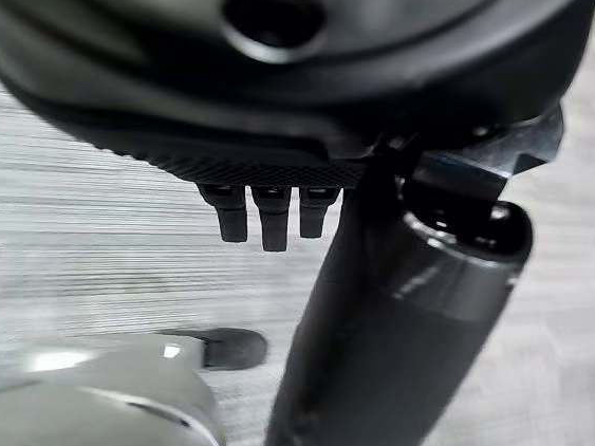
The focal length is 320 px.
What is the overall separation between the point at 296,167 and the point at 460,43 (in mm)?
41

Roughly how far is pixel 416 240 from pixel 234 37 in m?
0.047

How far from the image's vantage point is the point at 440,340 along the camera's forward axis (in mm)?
67

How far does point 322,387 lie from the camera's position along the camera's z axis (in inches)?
3.48

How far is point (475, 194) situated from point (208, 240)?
1.741 ft

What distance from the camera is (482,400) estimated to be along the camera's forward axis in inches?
25.86

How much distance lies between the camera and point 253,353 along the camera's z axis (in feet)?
1.766

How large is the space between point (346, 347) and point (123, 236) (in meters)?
0.535

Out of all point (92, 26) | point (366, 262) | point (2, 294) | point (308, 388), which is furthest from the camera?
point (2, 294)

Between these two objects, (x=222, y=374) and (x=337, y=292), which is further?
(x=222, y=374)

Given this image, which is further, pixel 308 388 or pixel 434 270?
pixel 308 388

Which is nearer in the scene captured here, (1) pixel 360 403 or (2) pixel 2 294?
(1) pixel 360 403

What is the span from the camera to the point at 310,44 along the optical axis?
51 mm

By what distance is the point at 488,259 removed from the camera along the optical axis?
58mm

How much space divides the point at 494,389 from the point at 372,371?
798mm

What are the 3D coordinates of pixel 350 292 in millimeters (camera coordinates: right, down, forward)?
(13, 17, 77)

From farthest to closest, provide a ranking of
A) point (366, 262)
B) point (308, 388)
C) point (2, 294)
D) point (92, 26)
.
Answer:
point (2, 294), point (308, 388), point (366, 262), point (92, 26)

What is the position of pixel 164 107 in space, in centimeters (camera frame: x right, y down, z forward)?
(-2.3, -2.0, 5.9)

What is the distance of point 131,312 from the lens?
20.27 inches

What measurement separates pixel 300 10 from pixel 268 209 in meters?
0.133

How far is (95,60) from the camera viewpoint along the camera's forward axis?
5.3 cm

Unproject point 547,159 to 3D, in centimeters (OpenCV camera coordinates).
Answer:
(4.9, -1.2, 6.2)

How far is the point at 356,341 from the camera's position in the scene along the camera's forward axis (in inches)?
3.05
